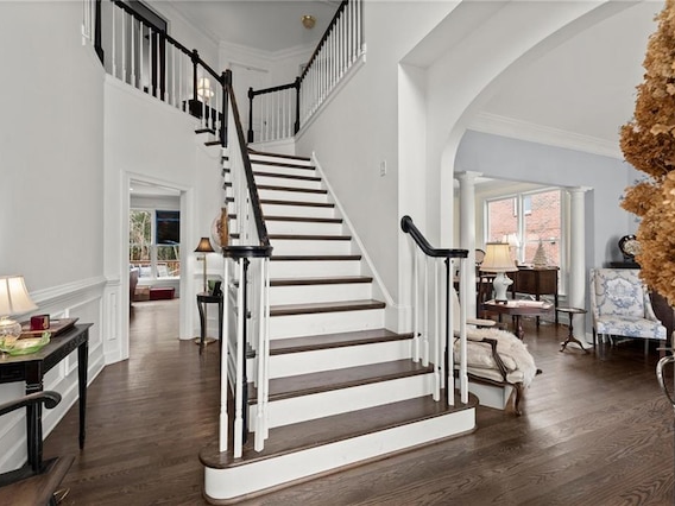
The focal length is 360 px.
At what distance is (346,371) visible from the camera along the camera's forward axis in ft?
8.31

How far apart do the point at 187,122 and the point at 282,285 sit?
3201 mm

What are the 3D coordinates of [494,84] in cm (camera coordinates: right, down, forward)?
(105, -112, 239)

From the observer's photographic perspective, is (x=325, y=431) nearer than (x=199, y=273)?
Yes

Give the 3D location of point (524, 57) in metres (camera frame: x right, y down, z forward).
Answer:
(1.12, -1.17, 2.15)

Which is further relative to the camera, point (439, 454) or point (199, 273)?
point (199, 273)

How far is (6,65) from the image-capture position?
6.97ft

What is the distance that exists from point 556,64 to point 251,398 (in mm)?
3462

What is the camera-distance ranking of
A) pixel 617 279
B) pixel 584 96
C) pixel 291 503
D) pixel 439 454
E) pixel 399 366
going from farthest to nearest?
pixel 617 279 > pixel 584 96 > pixel 399 366 > pixel 439 454 > pixel 291 503

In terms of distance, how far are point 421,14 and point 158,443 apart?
335 centimetres

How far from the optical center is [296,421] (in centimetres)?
219

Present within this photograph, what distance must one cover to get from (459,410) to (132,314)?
6.87m

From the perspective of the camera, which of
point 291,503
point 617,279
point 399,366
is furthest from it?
point 617,279

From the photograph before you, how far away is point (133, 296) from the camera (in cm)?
877

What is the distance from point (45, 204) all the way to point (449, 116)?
2.96 m

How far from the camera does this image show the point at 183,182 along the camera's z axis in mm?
4864

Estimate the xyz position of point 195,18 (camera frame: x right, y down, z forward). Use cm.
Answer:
(-247, -409, 643)

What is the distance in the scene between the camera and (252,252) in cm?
181

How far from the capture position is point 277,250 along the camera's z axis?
11.7 feet

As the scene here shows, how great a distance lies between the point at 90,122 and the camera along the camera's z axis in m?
3.44

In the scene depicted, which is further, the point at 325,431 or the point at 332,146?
the point at 332,146

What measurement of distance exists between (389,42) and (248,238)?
1.95 meters

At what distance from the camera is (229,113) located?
4065 millimetres
